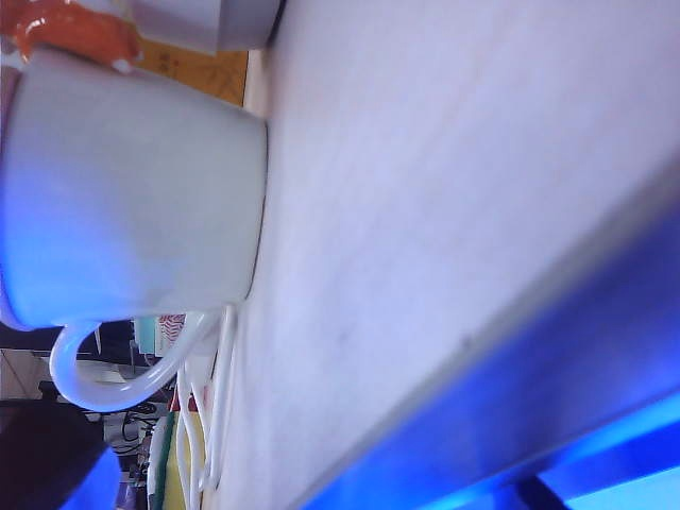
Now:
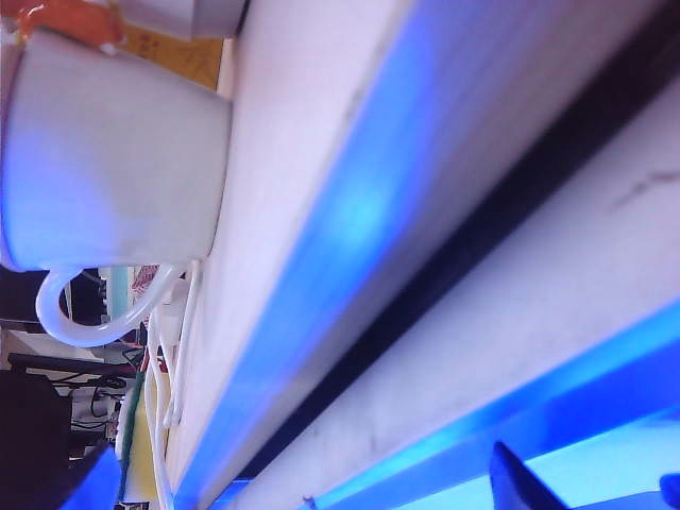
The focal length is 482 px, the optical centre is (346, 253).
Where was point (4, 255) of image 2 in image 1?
[6, 314]
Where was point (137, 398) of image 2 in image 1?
[168, 446]
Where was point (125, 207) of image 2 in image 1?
[147, 253]
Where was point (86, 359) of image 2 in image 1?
hidden
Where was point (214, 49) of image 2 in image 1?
[238, 66]
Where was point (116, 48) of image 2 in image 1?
[131, 65]
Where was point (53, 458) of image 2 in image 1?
hidden
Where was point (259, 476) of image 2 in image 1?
out of view
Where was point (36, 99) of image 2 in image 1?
[37, 130]
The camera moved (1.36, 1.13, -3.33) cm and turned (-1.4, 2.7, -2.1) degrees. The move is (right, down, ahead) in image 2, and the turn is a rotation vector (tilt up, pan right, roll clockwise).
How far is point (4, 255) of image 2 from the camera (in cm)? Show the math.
In image 1: (6, 314)
Lens distortion: small
Without the rotation = (6, 314) rotated by (1.4, -2.7, 2.1) degrees = (-30, 291)
Shift in y = 291 - 255 = 36 px
Pixels from centre = 291 - 253 = 38 px
Depth = (focal length * move down - pixels from centre * move ahead) / shift = (482 * 1.13 - 38 * (-3.33)) / 36 = (544.66 - (-126.54)) / 36 = 671.2 / 36 = 18.6 cm
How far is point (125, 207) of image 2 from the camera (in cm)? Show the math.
In image 1: (147, 253)
Lens distortion: small
Without the rotation = (147, 253) rotated by (1.4, -2.7, 2.1) degrees = (120, 233)
Shift in y = 233 - 207 = 26 px
Pixels from centre = 233 - 253 = -20 px
Depth = (focal length * move down - pixels from centre * move ahead) / shift = (482 * 1.13 - (-20) * (-3.33)) / 26 = (544.66 - 66.6) / 26 = 478.06 / 26 = 18.4 cm
